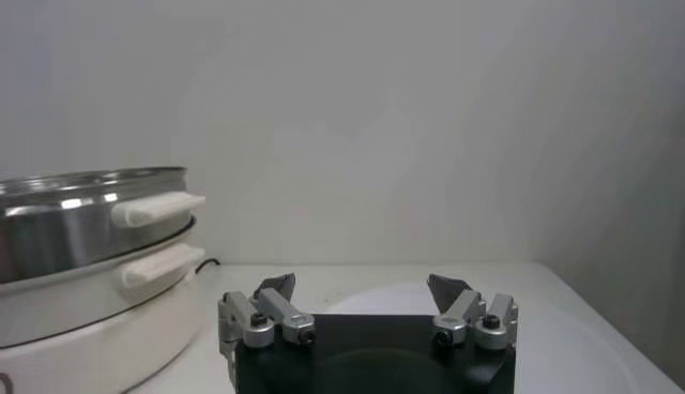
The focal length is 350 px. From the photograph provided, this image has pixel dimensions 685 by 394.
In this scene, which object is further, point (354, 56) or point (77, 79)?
point (77, 79)

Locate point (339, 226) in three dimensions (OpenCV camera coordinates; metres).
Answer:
(-0.013, 0.054, 0.680)

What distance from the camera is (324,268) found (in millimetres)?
681

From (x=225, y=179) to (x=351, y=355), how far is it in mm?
623

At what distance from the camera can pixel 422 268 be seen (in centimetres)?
64.9

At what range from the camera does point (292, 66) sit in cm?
63.4

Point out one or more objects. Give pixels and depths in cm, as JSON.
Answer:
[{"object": "plate", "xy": [364, 300], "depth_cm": 48.9}]

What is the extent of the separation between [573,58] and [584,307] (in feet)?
1.27

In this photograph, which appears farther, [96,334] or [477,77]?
[477,77]

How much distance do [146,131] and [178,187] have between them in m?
0.39

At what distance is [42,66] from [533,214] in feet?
3.32

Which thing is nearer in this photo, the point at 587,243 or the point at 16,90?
the point at 587,243

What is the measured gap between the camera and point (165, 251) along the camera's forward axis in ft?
1.24

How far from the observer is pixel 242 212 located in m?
0.71

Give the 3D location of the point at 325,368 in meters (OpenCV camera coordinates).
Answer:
(-0.007, 0.062, 0.127)

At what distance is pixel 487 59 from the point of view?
580 mm

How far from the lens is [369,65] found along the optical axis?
612mm

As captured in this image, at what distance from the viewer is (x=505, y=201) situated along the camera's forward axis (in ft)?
2.04
